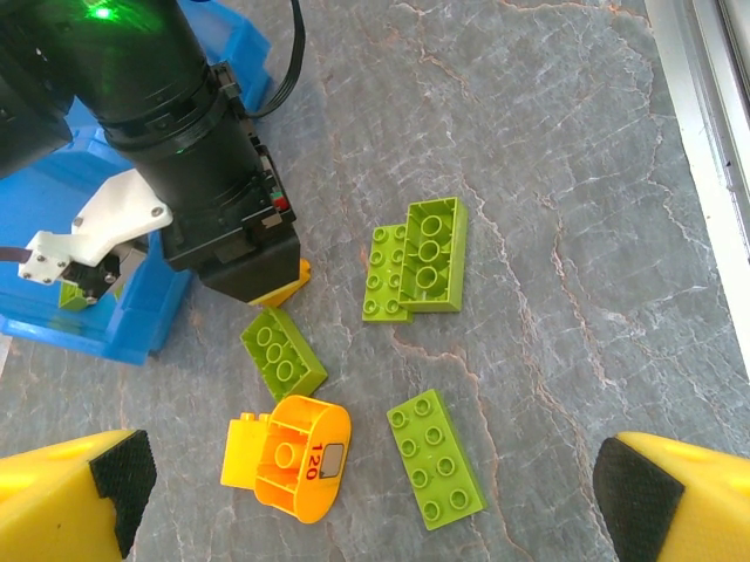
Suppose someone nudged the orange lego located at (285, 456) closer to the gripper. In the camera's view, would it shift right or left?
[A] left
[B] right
B
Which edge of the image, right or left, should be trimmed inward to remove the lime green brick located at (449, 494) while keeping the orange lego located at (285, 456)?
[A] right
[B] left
A
